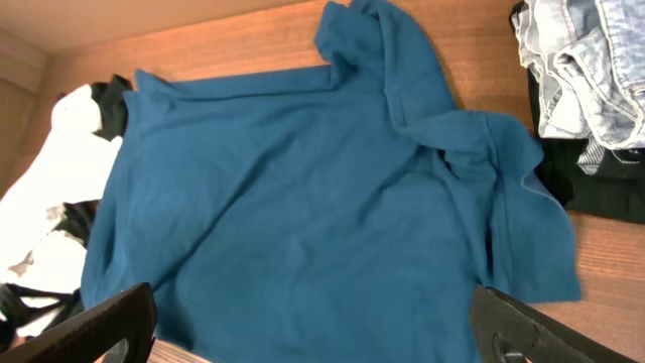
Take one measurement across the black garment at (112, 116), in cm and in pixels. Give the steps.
True size ≈ 11.4 cm
Edge pixels: (111, 81), (114, 136)
Size in the image = √((114 − 111)² + (136 − 81)²) = 55 px
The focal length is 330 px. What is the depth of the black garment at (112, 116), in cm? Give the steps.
Distance = focal length × true size ÷ size in the image = 330 × 11.4 ÷ 55 = 68.4 cm
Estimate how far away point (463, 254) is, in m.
0.37
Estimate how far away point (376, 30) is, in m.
0.46
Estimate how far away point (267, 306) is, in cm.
44.2
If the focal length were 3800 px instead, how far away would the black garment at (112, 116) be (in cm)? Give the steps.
Distance = focal length × true size ÷ size in the image = 3800 × 11.4 ÷ 55 = 787.6 cm
